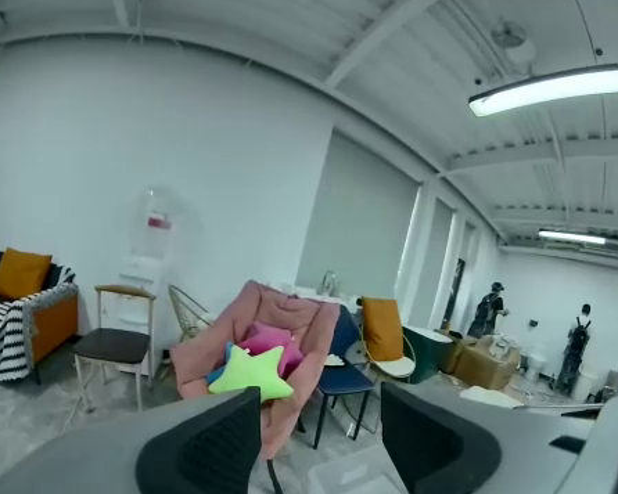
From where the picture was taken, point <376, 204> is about 239.1 cm away.
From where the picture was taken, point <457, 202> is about 293.1 cm away.
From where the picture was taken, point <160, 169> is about 139.1 cm away.
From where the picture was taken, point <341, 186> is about 217.0 cm away.
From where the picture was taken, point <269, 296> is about 126.0 cm away.
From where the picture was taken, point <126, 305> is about 109.7 cm away.
